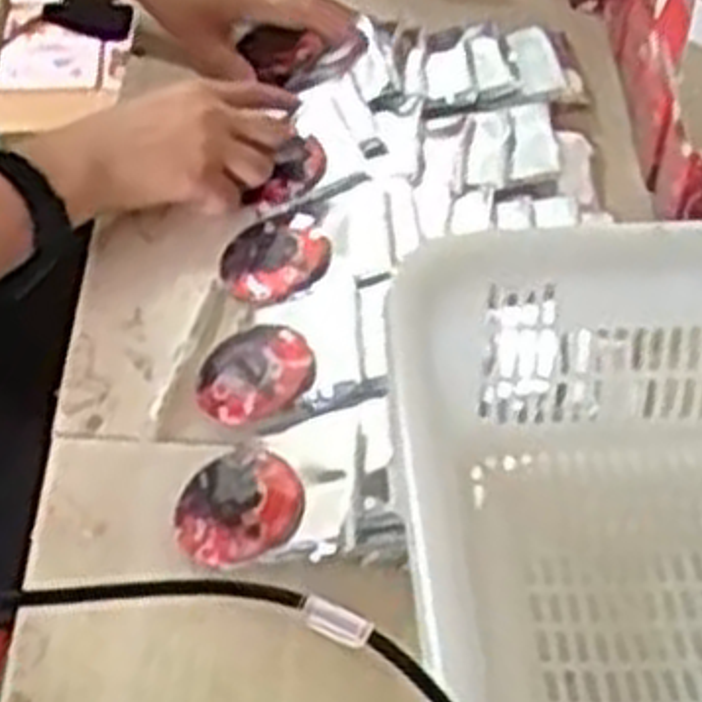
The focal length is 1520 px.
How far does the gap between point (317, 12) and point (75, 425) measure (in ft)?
1.255

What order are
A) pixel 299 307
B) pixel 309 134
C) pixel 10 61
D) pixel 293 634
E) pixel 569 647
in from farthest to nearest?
pixel 10 61 > pixel 309 134 > pixel 299 307 > pixel 293 634 > pixel 569 647

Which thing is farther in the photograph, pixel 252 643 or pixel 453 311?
pixel 252 643

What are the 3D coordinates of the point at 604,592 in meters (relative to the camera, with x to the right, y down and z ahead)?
(0.106, 0.101, 0.653)

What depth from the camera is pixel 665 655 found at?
0.637 m

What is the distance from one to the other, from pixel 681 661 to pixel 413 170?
511mm

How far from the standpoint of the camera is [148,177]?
998 millimetres

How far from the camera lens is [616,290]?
26.11 inches

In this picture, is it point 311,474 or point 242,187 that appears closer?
point 311,474

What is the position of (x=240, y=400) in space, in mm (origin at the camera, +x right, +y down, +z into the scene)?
(-67, 30, 928)

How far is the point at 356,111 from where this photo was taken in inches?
43.27

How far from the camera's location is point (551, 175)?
3.529 feet

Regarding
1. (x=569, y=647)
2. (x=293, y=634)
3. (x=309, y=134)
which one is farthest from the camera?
(x=309, y=134)

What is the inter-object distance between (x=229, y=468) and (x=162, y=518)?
0.049m

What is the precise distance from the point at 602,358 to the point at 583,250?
2.24 inches

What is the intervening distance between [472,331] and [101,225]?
47.3 centimetres

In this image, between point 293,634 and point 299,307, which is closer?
point 293,634

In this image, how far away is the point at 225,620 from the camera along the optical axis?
0.843m

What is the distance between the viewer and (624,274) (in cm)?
66.0

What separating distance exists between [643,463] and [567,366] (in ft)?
0.205

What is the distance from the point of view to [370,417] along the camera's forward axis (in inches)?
35.30

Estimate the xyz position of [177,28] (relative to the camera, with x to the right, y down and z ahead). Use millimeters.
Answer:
(-131, -245, 1141)

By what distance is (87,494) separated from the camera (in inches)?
34.86
